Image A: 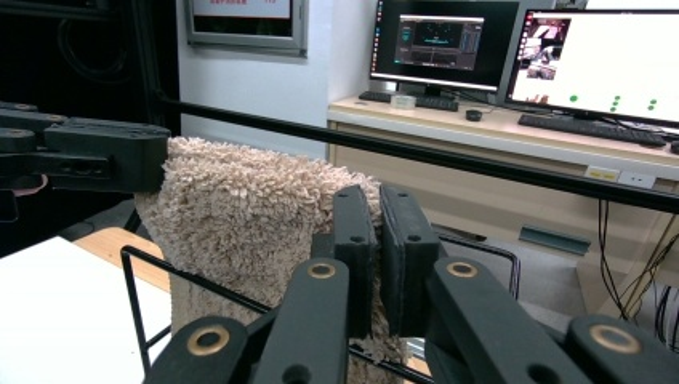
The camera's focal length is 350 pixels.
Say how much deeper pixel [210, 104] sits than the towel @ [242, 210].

The depth of pixel [210, 104] exceeds that of the towel @ [242, 210] by 158.4 cm.

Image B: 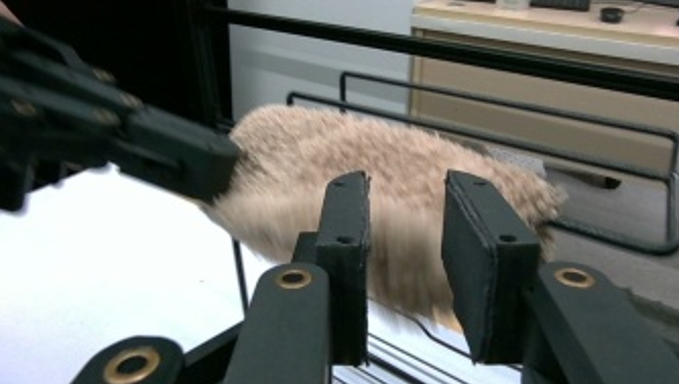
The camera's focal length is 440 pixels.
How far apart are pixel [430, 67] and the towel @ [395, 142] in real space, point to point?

Straight-line distance, pixel [430, 67] to the towel @ [395, 142]: 137.0 cm.

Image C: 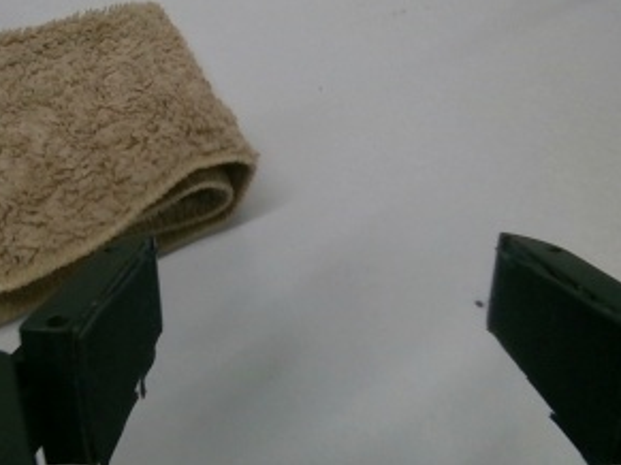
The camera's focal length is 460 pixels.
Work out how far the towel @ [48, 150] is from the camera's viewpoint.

The towel @ [48, 150] sits 16.3 cm from the camera.

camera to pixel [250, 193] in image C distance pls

The camera depth at pixel [250, 193] in image C is 18.8 cm.

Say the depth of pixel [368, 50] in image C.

The distance between the lens and pixel [368, 50] in image C is 24.4 cm.

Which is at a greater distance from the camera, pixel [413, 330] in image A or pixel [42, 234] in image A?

Between pixel [413, 330] in image A and pixel [42, 234] in image A, the greater distance from the camera belongs to pixel [42, 234] in image A.

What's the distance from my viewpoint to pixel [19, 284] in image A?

The distance from the camera to pixel [19, 284] in image A comes out to 52.5 cm.

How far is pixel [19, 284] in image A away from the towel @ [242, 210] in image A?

Measured point to point, pixel [19, 284] in image A and the towel @ [242, 210] in image A are 62.2 cm apart.

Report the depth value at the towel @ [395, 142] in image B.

The distance from the camera to the towel @ [395, 142] in image B comes out to 17.7 cm.

